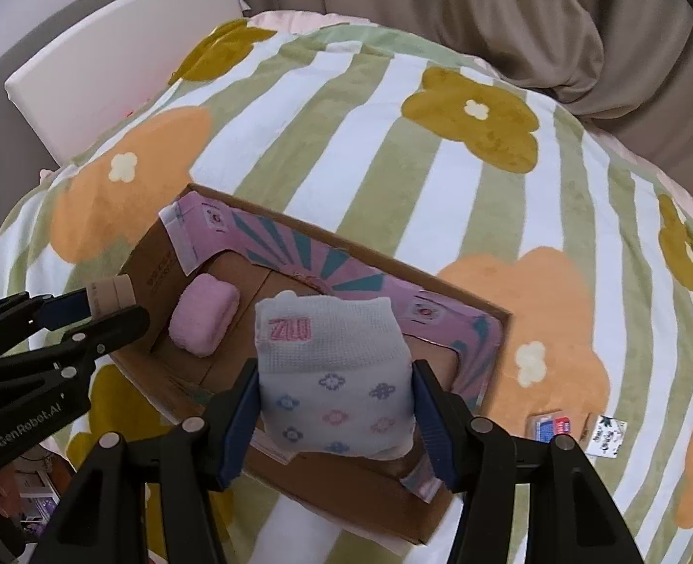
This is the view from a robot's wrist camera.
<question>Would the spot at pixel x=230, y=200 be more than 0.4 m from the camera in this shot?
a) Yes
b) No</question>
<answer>b) No</answer>
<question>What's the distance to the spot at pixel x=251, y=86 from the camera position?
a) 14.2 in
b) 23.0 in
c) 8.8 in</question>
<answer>a) 14.2 in</answer>
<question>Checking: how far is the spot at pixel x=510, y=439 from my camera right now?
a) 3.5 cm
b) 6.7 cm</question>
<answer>b) 6.7 cm</answer>
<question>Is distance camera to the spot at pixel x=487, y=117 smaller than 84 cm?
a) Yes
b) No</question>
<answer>a) Yes</answer>
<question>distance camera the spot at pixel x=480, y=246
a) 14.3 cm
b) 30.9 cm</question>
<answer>b) 30.9 cm</answer>
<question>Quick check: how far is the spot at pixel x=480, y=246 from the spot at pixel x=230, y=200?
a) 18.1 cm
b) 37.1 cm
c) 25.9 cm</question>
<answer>c) 25.9 cm</answer>
